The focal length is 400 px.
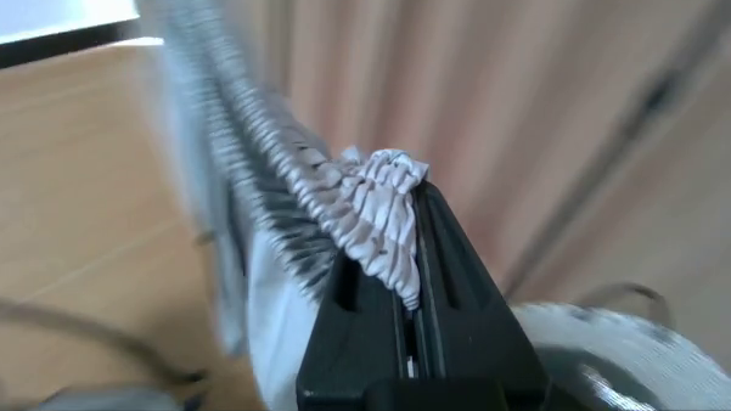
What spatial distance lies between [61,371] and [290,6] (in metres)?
1.04

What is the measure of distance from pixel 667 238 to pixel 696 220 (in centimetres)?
6.4

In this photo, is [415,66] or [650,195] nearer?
[650,195]

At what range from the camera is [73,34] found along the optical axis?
1765mm

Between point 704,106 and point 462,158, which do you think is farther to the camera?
point 462,158

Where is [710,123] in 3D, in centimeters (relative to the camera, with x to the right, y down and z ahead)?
(54.9, -13.0, 61.6)

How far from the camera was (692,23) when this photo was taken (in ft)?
1.88

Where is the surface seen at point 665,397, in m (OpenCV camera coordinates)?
(0.564, 0.360, 0.730)

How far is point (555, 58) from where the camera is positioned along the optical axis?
2.356 ft

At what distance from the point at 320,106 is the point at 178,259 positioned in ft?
2.02

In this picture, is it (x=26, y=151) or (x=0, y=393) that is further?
(x=26, y=151)

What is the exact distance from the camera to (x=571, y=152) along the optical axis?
79.3 cm

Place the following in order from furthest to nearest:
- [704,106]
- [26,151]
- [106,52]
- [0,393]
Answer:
[106,52]
[26,151]
[0,393]
[704,106]

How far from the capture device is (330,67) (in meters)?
1.09

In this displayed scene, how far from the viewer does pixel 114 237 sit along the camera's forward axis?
3.783 ft

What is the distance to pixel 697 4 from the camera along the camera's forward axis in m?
0.56

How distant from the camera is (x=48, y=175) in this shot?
125.8 cm

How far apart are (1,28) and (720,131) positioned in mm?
2302

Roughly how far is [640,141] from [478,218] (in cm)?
42.5

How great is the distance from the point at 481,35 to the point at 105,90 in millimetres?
1524

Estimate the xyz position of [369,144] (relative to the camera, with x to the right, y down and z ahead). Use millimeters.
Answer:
(12, -177, 1152)

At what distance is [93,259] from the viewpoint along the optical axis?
1.09 meters

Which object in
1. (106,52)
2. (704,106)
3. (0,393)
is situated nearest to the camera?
(704,106)
